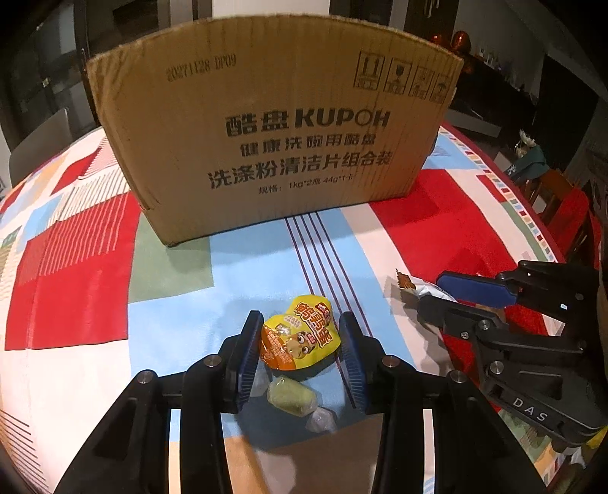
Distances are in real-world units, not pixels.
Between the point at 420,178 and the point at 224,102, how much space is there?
234mm

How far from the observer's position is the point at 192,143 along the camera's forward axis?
10.4cm

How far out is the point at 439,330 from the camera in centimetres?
14.2

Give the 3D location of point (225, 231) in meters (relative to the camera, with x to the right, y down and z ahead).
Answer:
(-0.060, -0.021, 0.177)

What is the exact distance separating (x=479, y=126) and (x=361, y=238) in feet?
10.748

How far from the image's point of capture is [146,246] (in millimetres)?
166

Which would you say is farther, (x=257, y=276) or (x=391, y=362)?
(x=257, y=276)

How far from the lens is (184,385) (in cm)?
6.2

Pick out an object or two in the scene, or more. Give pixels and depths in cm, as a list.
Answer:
- green candy (291, 397): 10.8 cm
- yellow snack pouch (298, 338): 10.6 cm
- cardboard box (266, 125): 11.2 cm

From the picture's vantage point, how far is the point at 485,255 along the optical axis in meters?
0.184

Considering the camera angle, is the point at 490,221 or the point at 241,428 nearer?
the point at 241,428

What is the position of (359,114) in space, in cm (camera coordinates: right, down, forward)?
(3.6, -8.8, 12.0)

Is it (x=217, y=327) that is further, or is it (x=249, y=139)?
(x=217, y=327)

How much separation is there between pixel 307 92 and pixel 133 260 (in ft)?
0.583

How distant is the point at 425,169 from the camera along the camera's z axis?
0.254m

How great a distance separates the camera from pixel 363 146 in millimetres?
144

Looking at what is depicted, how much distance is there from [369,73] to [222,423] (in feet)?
0.704

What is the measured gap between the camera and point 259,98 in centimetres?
9.6
